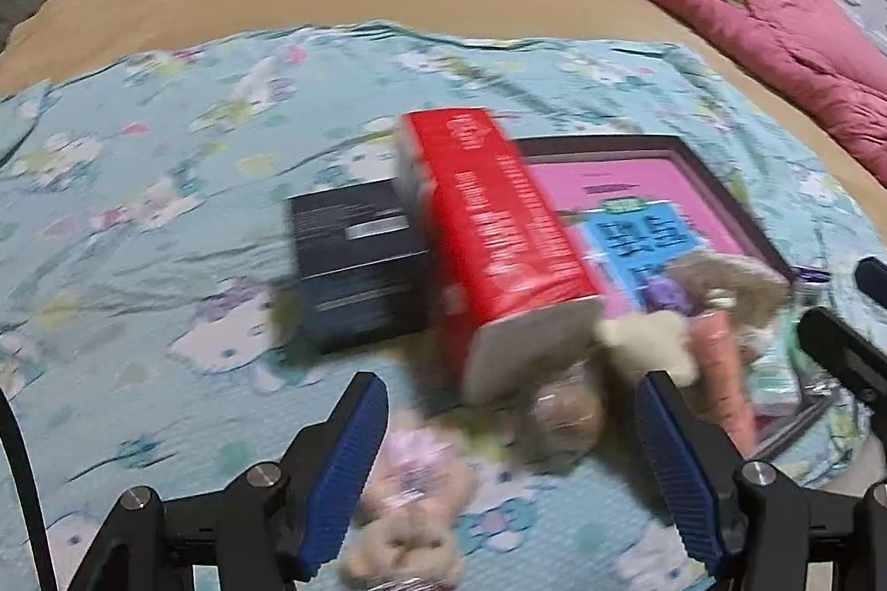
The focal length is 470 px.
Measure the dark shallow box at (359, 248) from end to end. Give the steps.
Physical size ≈ 9.8 cm
Opposite edges: (351, 186), (372, 341)
Apparent size = √((372 − 351)² + (341 − 186)²) = 156 px
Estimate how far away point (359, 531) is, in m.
0.203
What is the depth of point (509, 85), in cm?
51.2
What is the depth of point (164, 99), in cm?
37.8
